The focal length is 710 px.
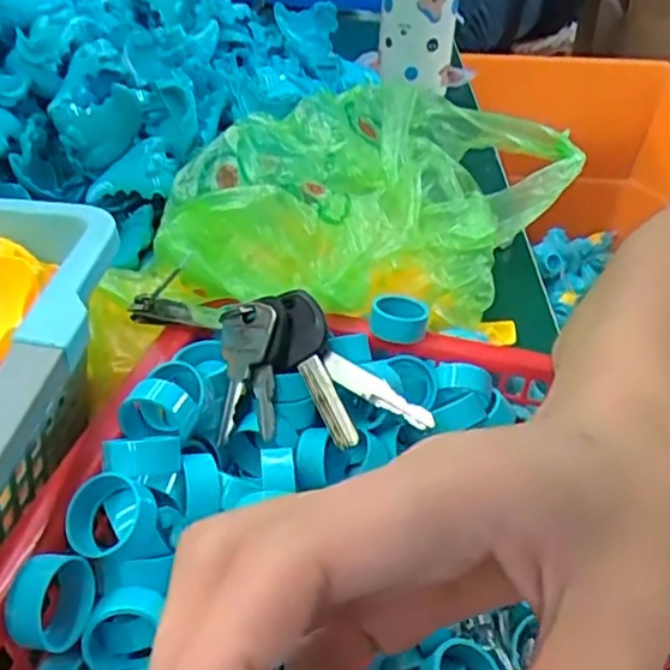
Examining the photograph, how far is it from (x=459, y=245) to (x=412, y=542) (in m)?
0.286

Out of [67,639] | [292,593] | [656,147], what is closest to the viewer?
[292,593]

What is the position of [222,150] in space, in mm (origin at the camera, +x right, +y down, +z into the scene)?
(-65, -106, 410)

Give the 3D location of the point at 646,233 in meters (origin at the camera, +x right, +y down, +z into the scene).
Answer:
(0.133, -0.043, 0.305)

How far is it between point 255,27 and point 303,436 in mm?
510

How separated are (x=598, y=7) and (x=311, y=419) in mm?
2198

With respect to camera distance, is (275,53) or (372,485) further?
(275,53)

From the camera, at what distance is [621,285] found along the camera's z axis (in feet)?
0.871

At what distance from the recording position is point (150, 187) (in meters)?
0.441

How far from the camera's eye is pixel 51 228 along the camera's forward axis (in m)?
0.282

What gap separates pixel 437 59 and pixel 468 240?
0.361 m

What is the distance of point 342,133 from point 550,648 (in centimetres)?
33.3

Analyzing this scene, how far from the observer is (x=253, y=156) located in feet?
1.370

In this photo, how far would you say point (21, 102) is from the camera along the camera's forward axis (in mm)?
470

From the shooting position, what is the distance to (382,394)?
26.0 centimetres

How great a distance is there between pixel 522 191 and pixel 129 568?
327 mm

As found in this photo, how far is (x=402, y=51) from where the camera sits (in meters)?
0.678

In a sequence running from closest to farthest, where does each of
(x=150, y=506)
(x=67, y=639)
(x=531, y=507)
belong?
(x=531, y=507)
(x=67, y=639)
(x=150, y=506)

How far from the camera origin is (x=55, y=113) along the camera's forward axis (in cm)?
44.3

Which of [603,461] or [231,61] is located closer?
[603,461]

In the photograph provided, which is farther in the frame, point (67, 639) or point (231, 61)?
point (231, 61)

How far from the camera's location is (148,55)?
53.0cm

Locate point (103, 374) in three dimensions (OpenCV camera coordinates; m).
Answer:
(-0.101, 0.017, 0.312)
